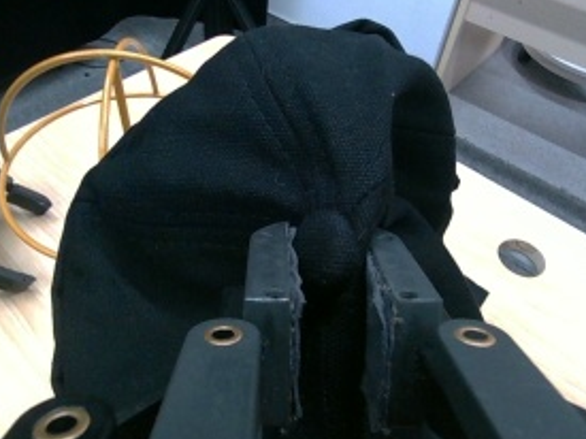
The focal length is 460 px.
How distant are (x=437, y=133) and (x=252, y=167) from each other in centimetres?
8.9

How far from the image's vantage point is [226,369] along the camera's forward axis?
6.2 cm

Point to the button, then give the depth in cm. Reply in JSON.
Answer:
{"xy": [324, 241], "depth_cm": 9.6}

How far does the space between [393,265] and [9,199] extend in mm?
479

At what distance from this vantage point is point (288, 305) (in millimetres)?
76

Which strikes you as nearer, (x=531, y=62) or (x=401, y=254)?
(x=401, y=254)

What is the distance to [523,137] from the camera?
5.280 ft

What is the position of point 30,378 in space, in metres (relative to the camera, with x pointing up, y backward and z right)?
(-0.133, -0.375, -0.219)

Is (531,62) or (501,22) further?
(531,62)

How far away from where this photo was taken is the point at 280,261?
89 millimetres

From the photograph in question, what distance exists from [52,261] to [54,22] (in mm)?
1398

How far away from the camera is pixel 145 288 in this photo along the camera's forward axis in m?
0.13

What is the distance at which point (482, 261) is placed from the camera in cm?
48.9

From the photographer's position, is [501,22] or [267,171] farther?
[501,22]

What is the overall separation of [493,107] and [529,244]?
135.9 cm

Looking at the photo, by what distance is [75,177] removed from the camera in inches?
20.76

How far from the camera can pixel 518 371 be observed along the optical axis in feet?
0.20

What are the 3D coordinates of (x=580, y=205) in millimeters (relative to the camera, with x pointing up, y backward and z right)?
(41, -1426, 875)
